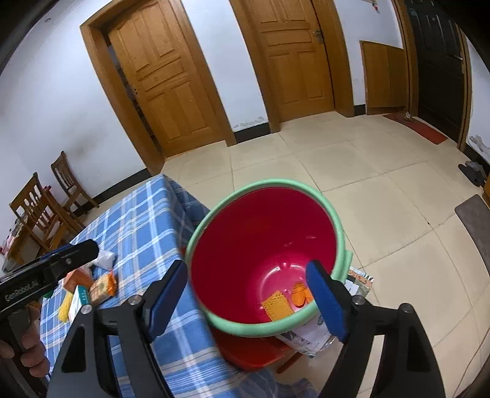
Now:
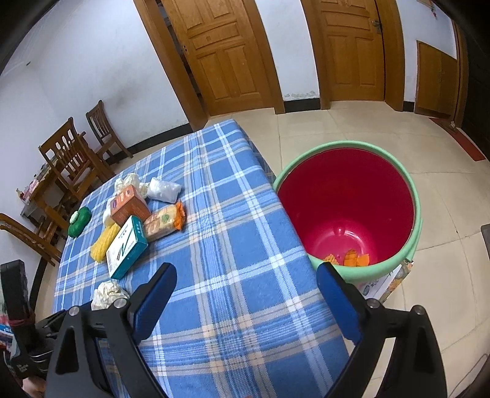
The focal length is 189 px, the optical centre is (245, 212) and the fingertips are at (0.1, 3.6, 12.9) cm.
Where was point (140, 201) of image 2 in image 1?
[82, 273]
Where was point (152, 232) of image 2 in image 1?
[94, 298]
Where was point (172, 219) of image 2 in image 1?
[105, 288]
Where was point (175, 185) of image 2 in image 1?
[110, 253]
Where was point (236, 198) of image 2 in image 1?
[151, 265]
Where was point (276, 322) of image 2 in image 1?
[178, 374]
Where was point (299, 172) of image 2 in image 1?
[217, 224]
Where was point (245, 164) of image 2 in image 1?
[161, 228]
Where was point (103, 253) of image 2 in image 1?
[65, 315]
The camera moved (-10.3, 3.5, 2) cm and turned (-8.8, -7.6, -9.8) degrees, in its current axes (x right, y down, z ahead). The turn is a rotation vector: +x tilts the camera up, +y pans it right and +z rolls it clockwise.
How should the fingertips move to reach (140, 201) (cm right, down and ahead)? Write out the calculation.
Match in image 1: (82, 273)
Lens distortion: too large to triangulate
Estimated depth ≈ 23.7 cm
Right of the camera ≈ -14.9 cm
Down from the camera ≈ -1.6 cm
From the fingertips = (right, down, depth) − fingertips = (-14.9, -1.6, 23.7) − (0.1, 3.6, 12.9) = (-15.0, -5.2, 10.8) cm
Is that point where the fingertips would close? no
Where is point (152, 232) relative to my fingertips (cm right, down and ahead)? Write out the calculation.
Match in image 1: (94, 298)
Lens distortion: too large to triangulate
Estimated depth ≈ 23.3 cm
Right of the camera ≈ -12.7 cm
Down from the camera ≈ 2.7 cm
From the fingertips = (right, down, depth) − fingertips = (-12.7, 2.7, 23.3) − (0.1, 3.6, 12.9) = (-12.8, -0.9, 10.4) cm
Is that point where the fingertips would close? no
